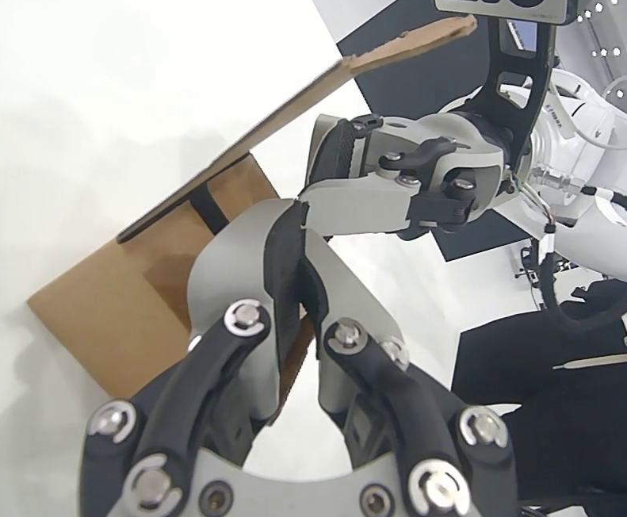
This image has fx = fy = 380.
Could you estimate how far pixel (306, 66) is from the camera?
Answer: 17.1 in.
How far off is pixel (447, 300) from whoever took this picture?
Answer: Roughly 21.7 in from the viewpoint.
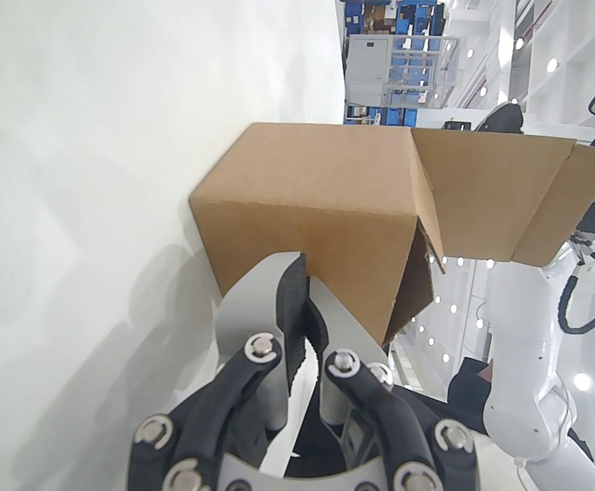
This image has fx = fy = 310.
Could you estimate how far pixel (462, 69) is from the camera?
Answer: 242.5 in.
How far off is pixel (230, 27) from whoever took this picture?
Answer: Roughly 5.6 in from the viewpoint.
